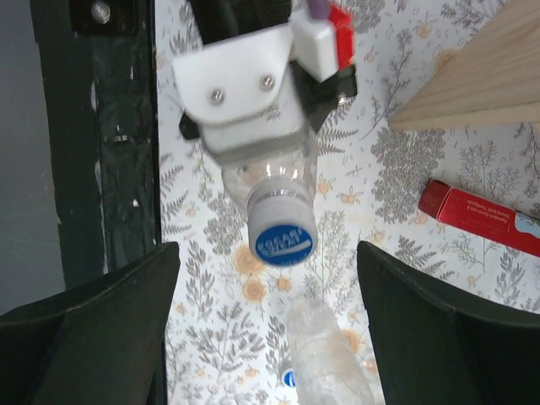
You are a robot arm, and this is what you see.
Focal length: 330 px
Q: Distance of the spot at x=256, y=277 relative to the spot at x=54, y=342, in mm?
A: approximately 363 mm
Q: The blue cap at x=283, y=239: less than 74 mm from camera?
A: nope
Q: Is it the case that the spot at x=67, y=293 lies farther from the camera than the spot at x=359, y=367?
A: nope
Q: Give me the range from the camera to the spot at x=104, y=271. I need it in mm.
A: approximately 414 mm
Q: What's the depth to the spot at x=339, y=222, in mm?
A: approximately 410 mm
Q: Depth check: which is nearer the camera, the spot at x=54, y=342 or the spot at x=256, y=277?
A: the spot at x=54, y=342
